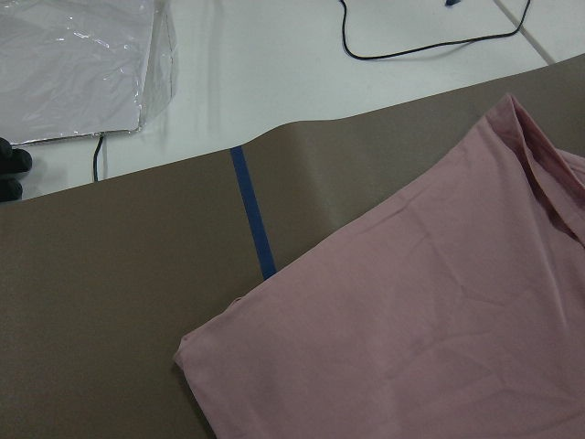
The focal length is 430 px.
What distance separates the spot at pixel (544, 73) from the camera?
37.5 centimetres

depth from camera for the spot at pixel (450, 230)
30.4 centimetres

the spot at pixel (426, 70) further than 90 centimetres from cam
no

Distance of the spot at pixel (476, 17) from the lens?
58.6 centimetres

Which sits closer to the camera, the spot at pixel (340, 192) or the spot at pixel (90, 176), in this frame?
the spot at pixel (340, 192)

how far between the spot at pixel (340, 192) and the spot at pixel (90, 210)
19.7 centimetres

